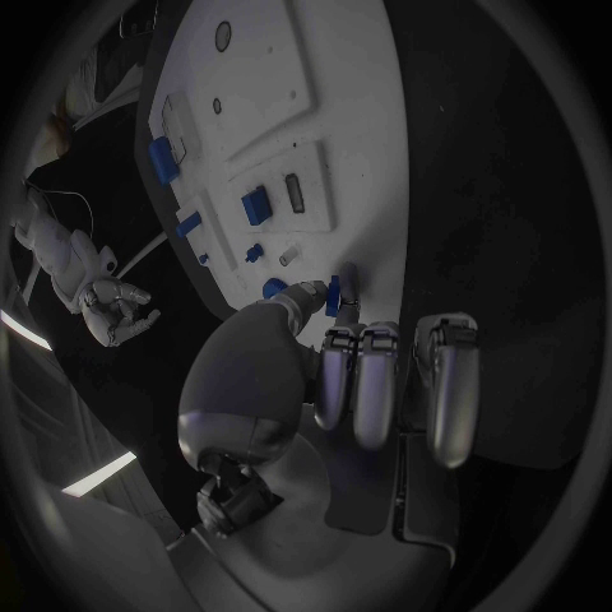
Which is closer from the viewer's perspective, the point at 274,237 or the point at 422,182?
the point at 422,182

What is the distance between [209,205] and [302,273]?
15.6cm

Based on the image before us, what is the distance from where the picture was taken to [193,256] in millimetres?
417

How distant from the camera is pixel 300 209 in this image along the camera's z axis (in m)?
0.122

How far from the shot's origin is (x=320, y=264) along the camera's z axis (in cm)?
15.6

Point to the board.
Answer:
(274, 77)

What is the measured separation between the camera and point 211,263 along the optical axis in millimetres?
291

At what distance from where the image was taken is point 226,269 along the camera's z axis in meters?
0.263

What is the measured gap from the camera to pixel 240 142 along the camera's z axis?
4.43 inches

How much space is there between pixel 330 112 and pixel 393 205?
0.193ft

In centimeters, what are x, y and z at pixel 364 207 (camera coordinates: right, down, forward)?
(3.6, -5.1, 10.2)

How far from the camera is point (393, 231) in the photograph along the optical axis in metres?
0.099

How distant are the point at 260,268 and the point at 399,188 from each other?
0.599 feet

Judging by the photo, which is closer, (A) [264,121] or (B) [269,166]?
(A) [264,121]

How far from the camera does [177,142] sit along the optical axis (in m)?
0.139

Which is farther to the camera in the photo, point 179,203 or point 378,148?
point 179,203

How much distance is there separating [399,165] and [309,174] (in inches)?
2.23

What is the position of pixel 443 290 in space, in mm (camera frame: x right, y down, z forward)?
(98, -9, 103)
